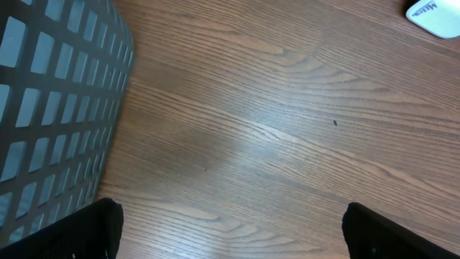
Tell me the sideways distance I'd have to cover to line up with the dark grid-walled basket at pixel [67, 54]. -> 12.8 cm left
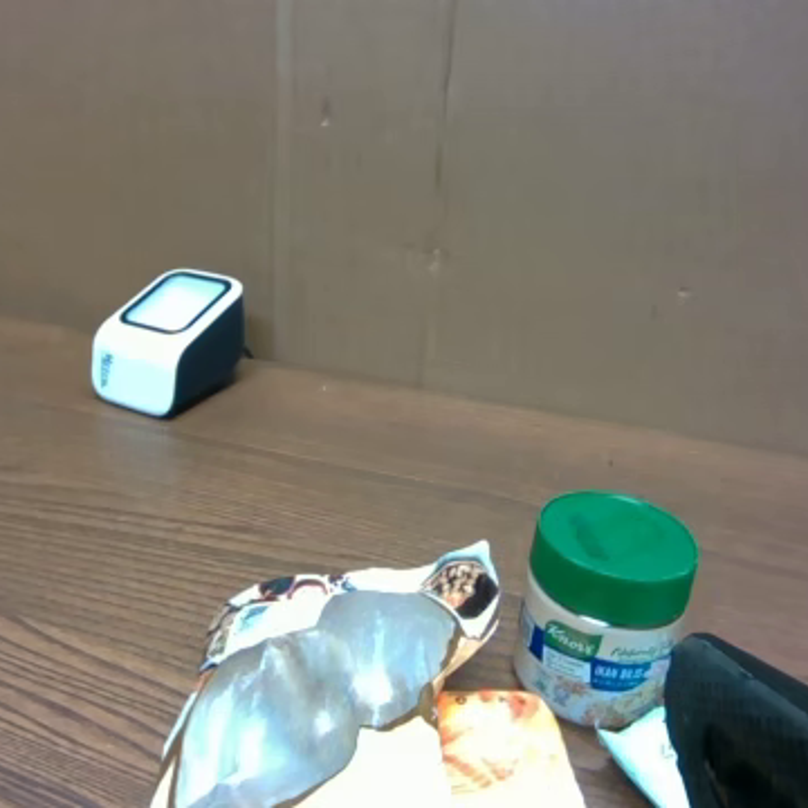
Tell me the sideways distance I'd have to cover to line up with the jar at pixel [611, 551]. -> 11.9 cm right
